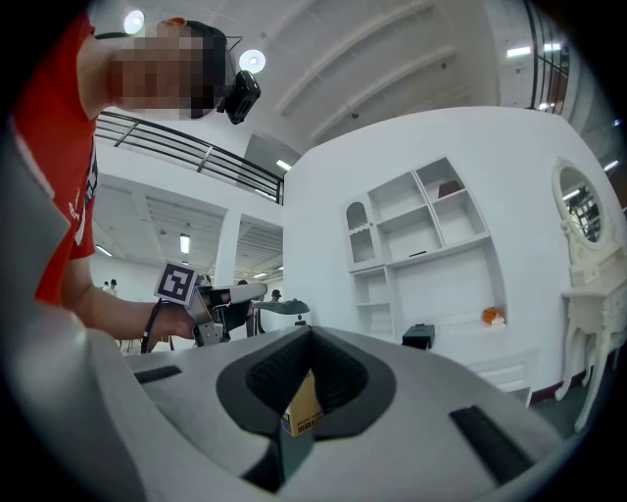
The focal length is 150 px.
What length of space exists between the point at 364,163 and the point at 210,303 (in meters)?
1.753

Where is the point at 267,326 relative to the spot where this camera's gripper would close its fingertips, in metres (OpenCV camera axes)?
(-0.382, 0.602, 1.034)

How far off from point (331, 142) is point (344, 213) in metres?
1.441

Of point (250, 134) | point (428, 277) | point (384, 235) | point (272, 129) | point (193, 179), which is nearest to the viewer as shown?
point (428, 277)

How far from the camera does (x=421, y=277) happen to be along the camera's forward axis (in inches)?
35.43

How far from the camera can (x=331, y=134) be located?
10.639 ft

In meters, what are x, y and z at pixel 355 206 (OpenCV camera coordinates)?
(0.345, -0.363, 1.183)

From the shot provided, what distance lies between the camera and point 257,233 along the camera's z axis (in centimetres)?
251.1

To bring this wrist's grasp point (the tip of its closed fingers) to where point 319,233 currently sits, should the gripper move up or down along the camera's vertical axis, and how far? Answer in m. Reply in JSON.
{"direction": "up", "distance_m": 0.234}

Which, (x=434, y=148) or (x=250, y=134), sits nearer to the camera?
(x=434, y=148)

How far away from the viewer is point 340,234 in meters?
1.468

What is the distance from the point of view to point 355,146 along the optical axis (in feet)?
5.161

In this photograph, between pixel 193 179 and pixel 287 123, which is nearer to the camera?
pixel 193 179

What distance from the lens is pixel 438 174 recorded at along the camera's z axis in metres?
0.845

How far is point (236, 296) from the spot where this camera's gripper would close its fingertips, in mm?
169

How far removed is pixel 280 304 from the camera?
1.222 metres

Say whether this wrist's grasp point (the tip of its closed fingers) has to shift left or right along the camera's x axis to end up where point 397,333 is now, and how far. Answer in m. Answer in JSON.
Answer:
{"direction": "right", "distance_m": 0.532}

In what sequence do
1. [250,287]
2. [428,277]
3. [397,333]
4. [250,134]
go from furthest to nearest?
[250,134] → [428,277] → [397,333] → [250,287]

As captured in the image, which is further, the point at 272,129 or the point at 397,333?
the point at 272,129

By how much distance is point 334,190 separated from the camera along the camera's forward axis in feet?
5.383

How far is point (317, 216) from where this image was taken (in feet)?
5.699

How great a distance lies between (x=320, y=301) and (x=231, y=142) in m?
2.869

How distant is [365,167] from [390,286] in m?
1.241

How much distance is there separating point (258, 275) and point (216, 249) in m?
1.962

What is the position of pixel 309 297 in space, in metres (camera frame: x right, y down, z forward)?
(-0.053, 0.530, 1.590)

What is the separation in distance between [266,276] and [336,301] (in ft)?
12.682

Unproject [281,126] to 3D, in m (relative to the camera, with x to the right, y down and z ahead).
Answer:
(-0.722, -2.758, 2.720)
